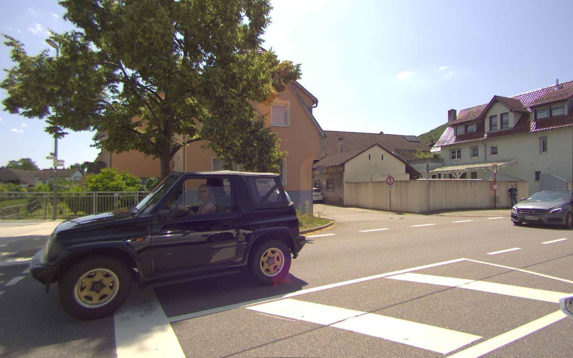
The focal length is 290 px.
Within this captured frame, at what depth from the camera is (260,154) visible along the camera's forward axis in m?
10.7

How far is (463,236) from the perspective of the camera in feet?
28.7

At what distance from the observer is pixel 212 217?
12.7ft

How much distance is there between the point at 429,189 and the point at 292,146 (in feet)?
31.3

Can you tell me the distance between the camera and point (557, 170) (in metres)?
26.7

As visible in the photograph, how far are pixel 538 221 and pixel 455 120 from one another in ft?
89.8

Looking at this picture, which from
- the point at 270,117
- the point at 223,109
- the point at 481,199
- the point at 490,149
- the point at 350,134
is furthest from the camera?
the point at 350,134

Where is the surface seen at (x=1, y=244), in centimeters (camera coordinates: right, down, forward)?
(-647, 136, 661)

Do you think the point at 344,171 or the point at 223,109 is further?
the point at 344,171

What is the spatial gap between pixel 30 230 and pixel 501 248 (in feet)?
44.0

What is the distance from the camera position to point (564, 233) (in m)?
9.22

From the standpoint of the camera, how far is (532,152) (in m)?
28.5

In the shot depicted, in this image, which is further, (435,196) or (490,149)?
(490,149)

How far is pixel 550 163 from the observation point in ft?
89.1

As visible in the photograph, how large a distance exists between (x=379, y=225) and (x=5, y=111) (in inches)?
487

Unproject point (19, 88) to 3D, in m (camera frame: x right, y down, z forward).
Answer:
(-6.51, -2.16, 7.11)

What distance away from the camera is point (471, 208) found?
61.5 ft

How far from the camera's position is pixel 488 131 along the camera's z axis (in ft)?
106

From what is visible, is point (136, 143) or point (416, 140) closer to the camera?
point (136, 143)

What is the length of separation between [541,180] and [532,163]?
105 inches

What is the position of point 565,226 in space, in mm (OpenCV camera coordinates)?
(10181, 1616, 10783)

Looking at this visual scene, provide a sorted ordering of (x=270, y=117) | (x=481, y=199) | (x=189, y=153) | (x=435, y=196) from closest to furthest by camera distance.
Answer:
(x=189, y=153) < (x=270, y=117) < (x=435, y=196) < (x=481, y=199)

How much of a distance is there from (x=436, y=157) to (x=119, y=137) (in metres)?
37.3
